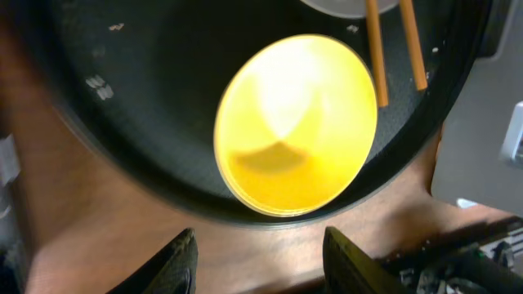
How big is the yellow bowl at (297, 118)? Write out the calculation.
Actual size ≈ 12.2 cm
Edge pixels: (231, 190), (360, 60)
Apparent size = √((360 − 231)² + (190 − 60)²) = 183 px
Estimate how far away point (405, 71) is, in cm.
25.5
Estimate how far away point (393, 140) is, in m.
0.275
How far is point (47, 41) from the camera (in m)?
0.139
